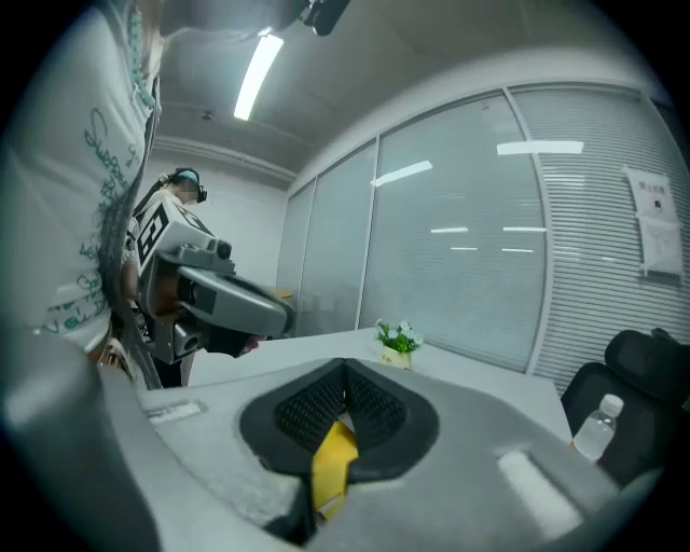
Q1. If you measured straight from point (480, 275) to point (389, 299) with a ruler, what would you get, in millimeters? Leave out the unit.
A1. 577

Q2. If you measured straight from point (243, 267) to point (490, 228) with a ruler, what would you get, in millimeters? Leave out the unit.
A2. 3252

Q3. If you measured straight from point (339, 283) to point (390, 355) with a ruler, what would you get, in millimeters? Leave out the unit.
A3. 1023

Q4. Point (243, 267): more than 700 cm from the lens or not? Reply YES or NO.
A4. NO.

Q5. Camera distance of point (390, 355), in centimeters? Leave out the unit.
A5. 54.5

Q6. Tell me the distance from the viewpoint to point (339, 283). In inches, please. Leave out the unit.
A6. 59.6

